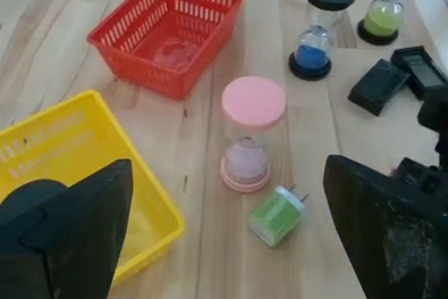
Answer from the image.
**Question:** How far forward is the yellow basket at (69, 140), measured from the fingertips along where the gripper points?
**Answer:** Roughly 8.0 inches.

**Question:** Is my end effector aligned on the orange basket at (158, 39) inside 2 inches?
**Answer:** nope

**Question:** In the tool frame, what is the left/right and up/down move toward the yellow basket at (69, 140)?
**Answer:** In the gripper's own frame, pointing the fingers straight at the yellow basket at (69, 140) calls for a shift of 5.0 inches left and 3.2 inches down.

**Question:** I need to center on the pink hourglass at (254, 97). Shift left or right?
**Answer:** Right, no doubt.

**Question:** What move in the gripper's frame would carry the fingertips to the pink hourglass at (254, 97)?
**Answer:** Shift 1.1 inches right, 0.9 inches down and 5.7 inches forward.

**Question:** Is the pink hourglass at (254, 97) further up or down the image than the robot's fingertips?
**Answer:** The pink hourglass at (254, 97) is further up in the image.

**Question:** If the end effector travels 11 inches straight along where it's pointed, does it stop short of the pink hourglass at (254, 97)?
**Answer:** nope

